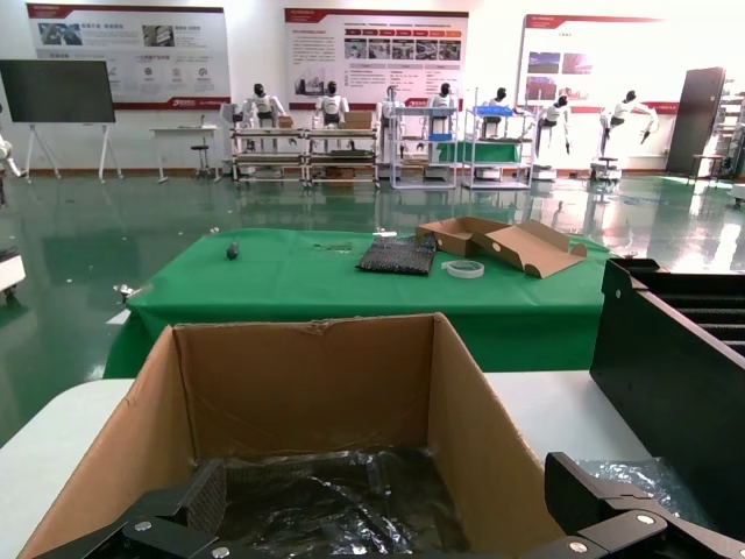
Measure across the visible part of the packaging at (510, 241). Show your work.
Actual size ~ 41.0 cm
Edges: (438, 221), (579, 260)
Apparent size = sqrt((579 - 438)**2 + (260 - 221)**2) = 146 px
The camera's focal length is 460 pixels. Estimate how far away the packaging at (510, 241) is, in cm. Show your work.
Distance = focal length * actual size / apparent size = 460 * 41.0 / 146 = 129.2 cm
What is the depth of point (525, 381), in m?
0.611
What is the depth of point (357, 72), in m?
6.853
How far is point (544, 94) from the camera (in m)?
6.806
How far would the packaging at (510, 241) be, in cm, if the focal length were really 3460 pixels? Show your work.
Distance = focal length * actual size / apparent size = 3460 * 41.0 / 146 = 971.6 cm
